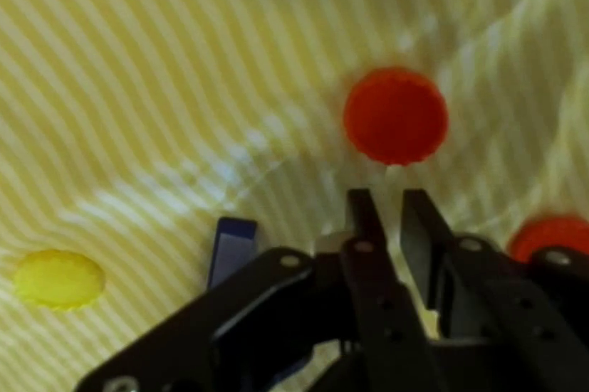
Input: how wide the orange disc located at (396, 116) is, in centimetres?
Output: It measures about 3.2 centimetres.
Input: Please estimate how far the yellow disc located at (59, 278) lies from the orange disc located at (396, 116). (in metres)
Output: Looks like 0.141 metres.
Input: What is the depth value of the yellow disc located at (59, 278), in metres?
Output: I'd estimate 0.201 metres.
